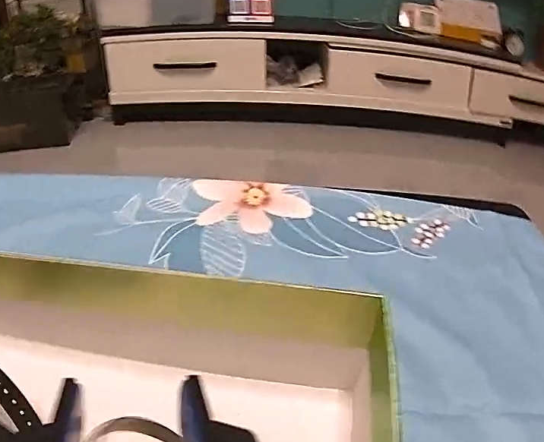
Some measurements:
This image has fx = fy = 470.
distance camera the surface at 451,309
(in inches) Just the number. 13.0
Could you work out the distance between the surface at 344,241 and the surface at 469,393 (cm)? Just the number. 16.9
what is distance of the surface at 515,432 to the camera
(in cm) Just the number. 24.0
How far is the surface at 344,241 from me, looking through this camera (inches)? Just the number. 15.5
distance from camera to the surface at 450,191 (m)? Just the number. 1.510
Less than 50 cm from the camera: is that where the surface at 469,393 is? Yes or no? Yes.
